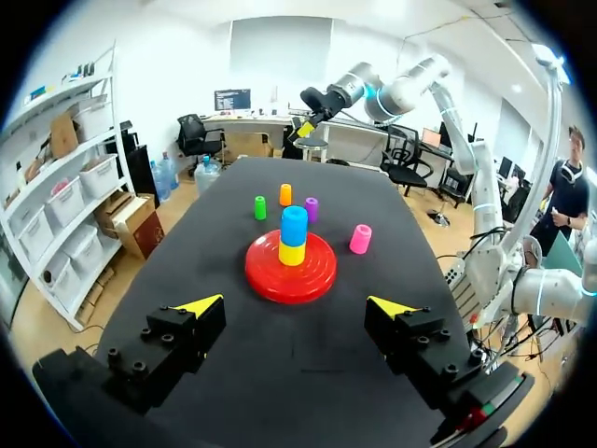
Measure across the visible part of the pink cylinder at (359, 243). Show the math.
Real size ≈ 6.4 cm
Opposite edges: (356, 253), (365, 225)
Apparent size = √((365 - 356)² + (253 - 225)²) = 29 px
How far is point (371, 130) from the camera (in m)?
2.308
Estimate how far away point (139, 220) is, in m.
1.131
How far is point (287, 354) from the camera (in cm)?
23.8
